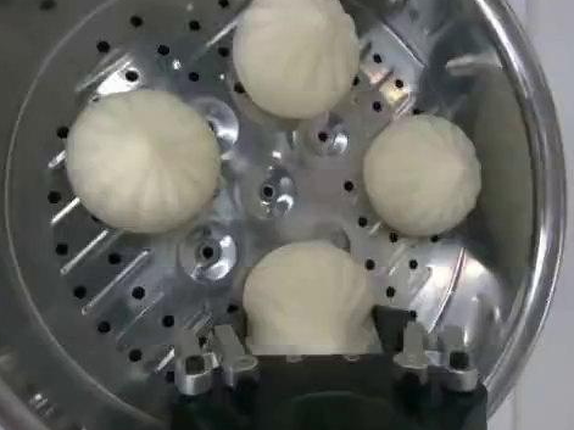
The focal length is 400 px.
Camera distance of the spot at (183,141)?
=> 19.3cm.
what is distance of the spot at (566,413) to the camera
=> 42.8cm.
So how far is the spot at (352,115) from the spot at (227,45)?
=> 8.9cm.
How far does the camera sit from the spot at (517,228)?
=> 22.0cm.
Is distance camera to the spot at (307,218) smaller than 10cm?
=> No.
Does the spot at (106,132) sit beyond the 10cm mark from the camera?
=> Yes.
